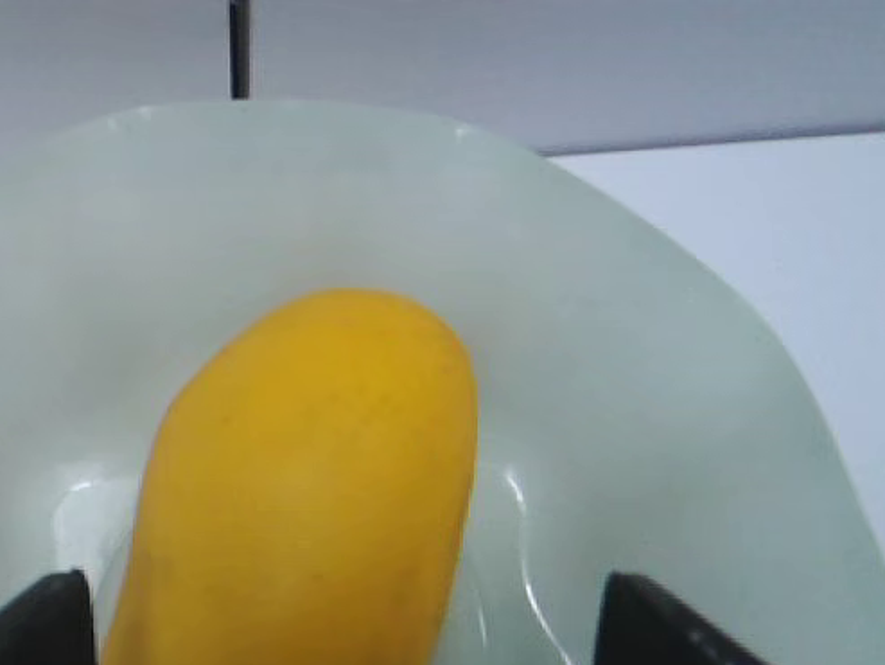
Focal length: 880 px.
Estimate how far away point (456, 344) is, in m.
0.186
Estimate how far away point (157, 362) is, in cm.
19.6
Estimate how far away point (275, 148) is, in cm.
18.2
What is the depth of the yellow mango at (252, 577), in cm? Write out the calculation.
True size ≈ 6.0 cm
Endpoints: (132, 549), (441, 621)
Size in pixels = √((441 − 132)² + (621 − 549)²) = 317 px
Depth = focal length × true size ÷ size in pixels = 880 × 6.0 ÷ 317 = 16.7 cm
